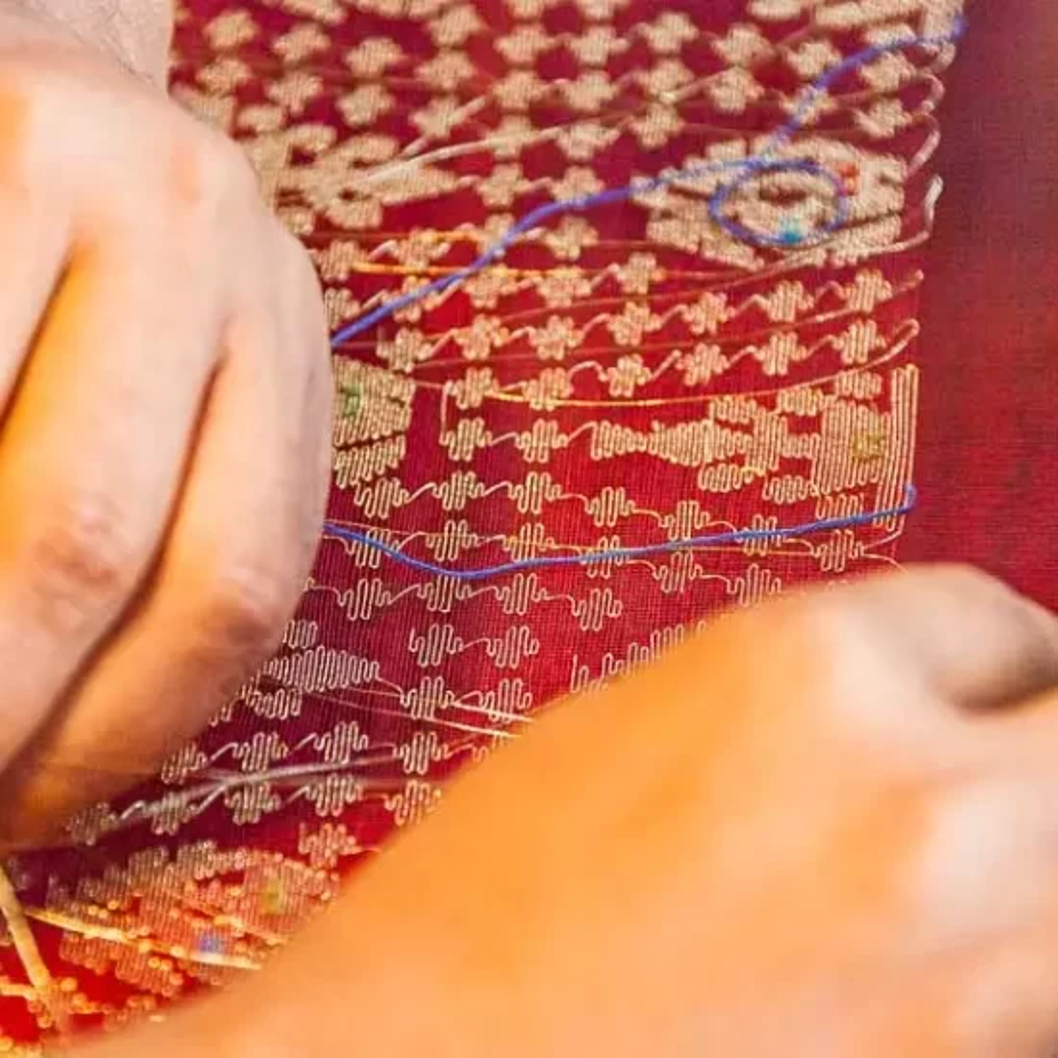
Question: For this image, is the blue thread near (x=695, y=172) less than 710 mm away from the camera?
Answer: Yes.

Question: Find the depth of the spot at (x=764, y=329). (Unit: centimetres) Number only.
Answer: 38.9

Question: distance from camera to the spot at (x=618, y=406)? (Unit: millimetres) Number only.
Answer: 386

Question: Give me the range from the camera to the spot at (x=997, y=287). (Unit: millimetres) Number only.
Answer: 383

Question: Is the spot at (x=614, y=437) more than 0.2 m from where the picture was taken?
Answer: Yes.

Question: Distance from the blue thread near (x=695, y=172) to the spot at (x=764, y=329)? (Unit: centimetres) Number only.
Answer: 3.6

